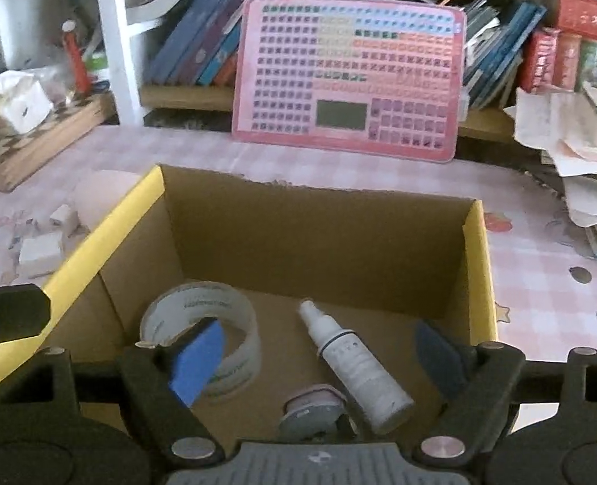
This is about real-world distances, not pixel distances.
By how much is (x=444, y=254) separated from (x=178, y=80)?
597mm

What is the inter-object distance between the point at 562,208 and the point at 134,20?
695mm

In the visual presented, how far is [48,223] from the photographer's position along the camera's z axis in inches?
17.99

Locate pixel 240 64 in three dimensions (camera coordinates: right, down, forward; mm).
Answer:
(-85, -256, 571)

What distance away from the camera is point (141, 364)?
0.087 meters

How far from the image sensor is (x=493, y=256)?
39.3 cm

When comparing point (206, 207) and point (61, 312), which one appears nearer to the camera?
point (61, 312)

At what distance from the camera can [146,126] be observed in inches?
26.23

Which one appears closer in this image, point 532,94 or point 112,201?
point 112,201

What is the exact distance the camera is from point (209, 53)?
65.0cm

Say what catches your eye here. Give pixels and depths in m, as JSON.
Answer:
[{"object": "box", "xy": [479, 266], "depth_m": 0.220}]

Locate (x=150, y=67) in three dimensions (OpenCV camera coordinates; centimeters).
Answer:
(-27.1, -31.3, 68.9)

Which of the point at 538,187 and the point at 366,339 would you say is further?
the point at 538,187

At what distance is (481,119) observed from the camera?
55.5cm

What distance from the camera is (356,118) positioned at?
0.552 m

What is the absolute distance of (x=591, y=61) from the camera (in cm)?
51.2

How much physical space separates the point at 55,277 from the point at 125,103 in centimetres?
53.6

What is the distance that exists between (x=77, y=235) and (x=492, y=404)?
0.468 m
